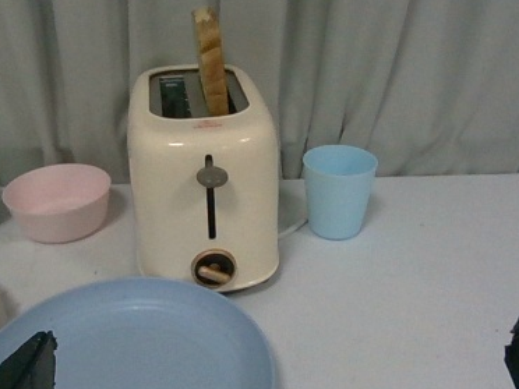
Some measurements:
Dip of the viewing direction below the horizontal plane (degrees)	29
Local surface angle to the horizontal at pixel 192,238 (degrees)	85
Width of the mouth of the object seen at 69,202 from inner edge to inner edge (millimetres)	100
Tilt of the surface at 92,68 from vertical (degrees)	5
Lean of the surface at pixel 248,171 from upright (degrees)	8
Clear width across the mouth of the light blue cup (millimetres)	66
